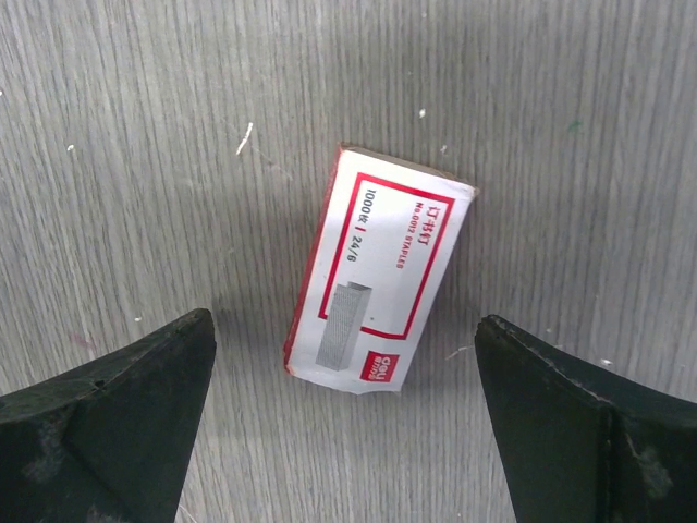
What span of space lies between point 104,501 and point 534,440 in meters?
0.09

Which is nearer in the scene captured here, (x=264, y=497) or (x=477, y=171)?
(x=477, y=171)

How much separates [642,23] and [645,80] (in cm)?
1.4

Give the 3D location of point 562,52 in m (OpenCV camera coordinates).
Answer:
(0.057, -0.056, 0.125)

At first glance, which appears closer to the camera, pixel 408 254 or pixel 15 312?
pixel 408 254

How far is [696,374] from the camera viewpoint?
155 millimetres

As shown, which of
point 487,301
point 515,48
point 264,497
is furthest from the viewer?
point 264,497

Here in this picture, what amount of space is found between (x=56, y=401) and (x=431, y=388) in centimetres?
11.5

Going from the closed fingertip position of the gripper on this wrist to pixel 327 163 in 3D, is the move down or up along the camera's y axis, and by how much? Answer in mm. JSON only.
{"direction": "up", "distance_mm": 48}

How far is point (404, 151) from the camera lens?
0.442ft

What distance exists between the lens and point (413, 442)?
16.8 centimetres

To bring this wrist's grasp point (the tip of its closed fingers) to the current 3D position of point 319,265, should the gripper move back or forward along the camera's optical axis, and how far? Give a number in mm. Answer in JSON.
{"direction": "back", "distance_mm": 19}

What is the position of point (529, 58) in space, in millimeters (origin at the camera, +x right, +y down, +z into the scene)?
(49, -54, 126)

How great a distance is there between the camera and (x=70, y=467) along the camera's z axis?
0.07 meters

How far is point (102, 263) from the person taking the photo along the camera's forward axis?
0.487 ft

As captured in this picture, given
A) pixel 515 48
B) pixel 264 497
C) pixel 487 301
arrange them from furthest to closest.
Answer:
pixel 264 497 → pixel 487 301 → pixel 515 48

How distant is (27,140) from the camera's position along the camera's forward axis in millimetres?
137

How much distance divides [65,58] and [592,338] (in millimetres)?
178

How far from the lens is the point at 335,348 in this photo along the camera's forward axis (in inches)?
5.34

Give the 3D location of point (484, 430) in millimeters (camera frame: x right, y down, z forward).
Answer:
(48, 60, 166)

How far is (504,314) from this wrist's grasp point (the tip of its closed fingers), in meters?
0.05

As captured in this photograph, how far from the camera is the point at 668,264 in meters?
0.14

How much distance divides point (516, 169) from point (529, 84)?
0.075ft

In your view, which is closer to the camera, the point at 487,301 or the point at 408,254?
the point at 408,254

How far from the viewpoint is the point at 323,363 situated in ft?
0.45

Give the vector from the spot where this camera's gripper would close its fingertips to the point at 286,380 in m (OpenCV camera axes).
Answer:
(-0.019, 0.021, 0.012)

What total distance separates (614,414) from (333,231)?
0.256 ft
